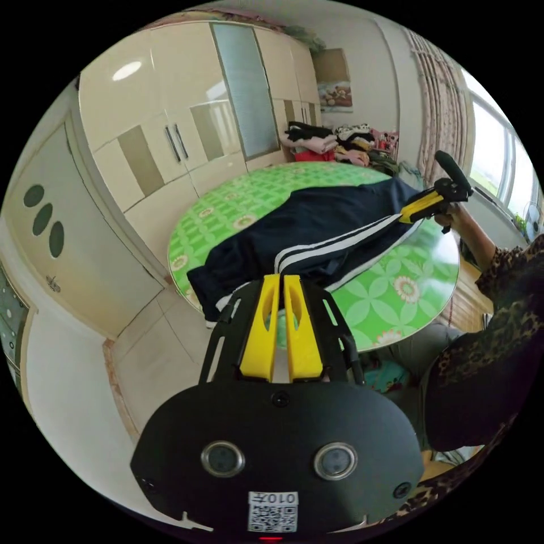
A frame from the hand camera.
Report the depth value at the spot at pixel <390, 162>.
1359 millimetres
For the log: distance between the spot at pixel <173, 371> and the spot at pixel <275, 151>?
2387 millimetres
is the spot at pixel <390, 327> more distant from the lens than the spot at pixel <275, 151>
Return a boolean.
False
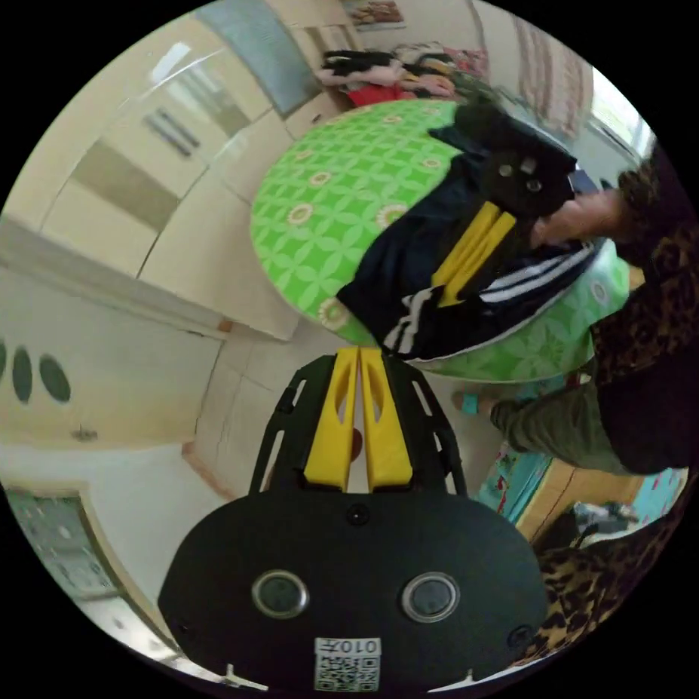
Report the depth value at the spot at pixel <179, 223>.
568 millimetres
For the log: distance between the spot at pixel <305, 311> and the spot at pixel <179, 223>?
709 millimetres
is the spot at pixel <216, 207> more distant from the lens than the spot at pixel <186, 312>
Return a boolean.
False
